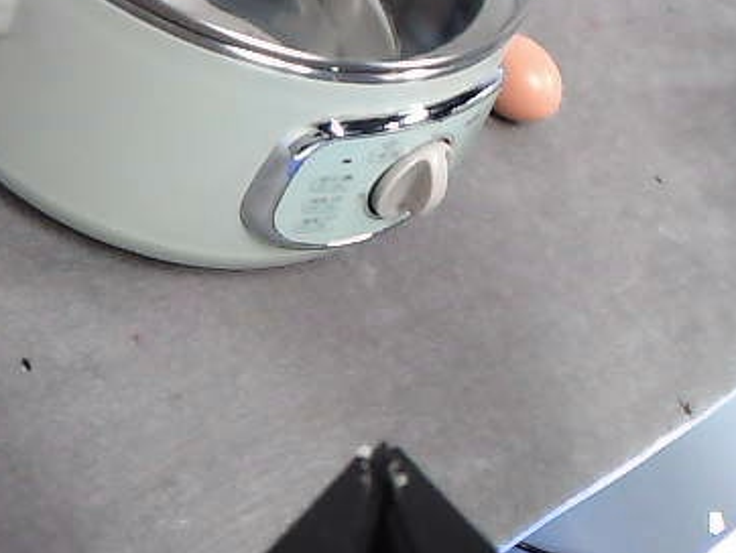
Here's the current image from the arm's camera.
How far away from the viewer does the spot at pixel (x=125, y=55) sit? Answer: 291 millimetres.
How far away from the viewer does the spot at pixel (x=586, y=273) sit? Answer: 501 millimetres.
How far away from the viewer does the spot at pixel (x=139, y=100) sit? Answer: 304 millimetres.
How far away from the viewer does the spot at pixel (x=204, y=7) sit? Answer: 471 millimetres.
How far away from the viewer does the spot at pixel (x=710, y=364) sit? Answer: 500 millimetres.
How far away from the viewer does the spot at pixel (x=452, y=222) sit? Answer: 483 millimetres.
